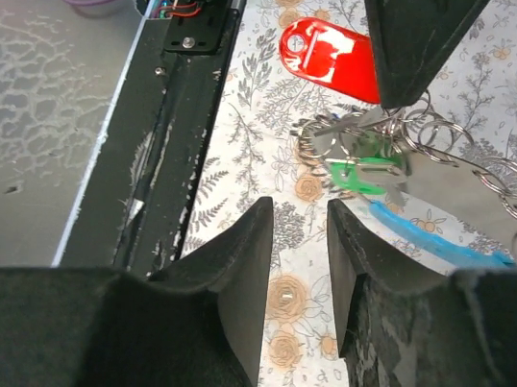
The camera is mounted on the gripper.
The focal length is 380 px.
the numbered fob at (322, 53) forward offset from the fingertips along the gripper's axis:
3.8 centimetres
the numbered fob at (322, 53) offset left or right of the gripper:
right by 0.8 centimetres
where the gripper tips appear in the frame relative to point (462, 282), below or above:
above
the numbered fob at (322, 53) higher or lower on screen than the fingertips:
higher
